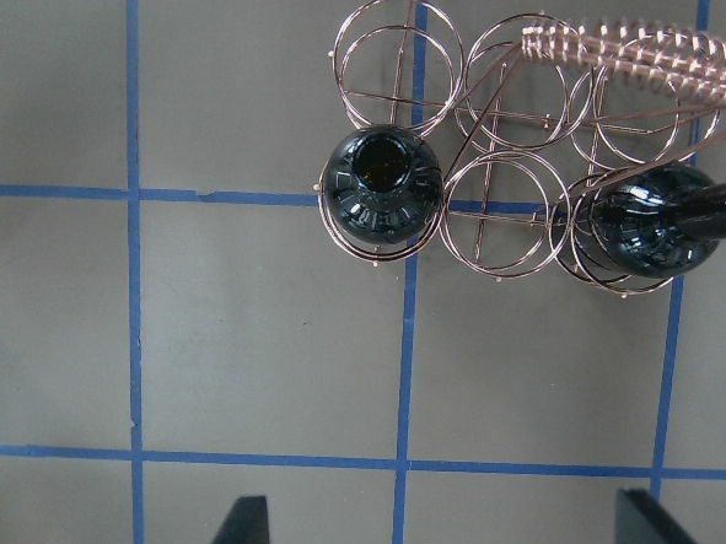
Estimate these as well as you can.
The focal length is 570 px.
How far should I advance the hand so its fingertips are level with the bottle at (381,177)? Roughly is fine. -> approximately 0.09 m
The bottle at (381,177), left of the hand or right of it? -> left
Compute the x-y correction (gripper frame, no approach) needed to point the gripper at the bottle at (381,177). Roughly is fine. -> left 0.02 m, up 0.10 m
